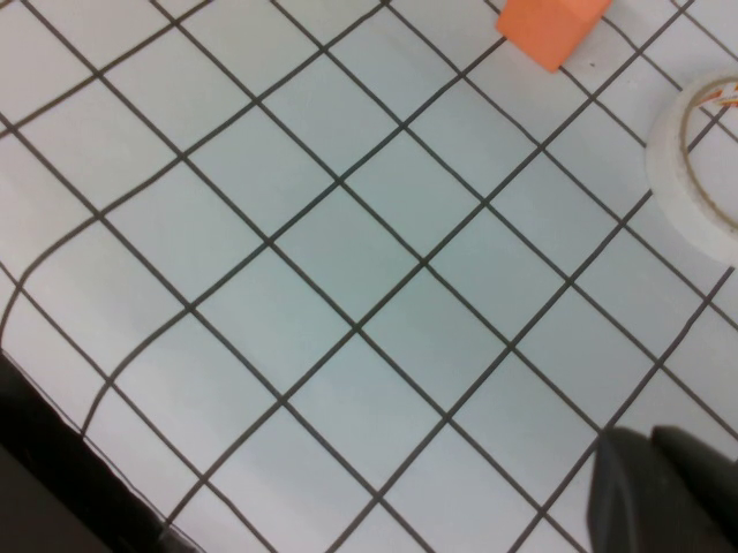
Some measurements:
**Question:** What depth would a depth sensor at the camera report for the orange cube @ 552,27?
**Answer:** 30.2 centimetres.

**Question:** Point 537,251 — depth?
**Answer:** 29.2 centimetres.

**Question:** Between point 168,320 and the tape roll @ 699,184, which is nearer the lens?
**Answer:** Point 168,320.

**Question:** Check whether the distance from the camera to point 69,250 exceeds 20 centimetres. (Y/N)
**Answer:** Y.

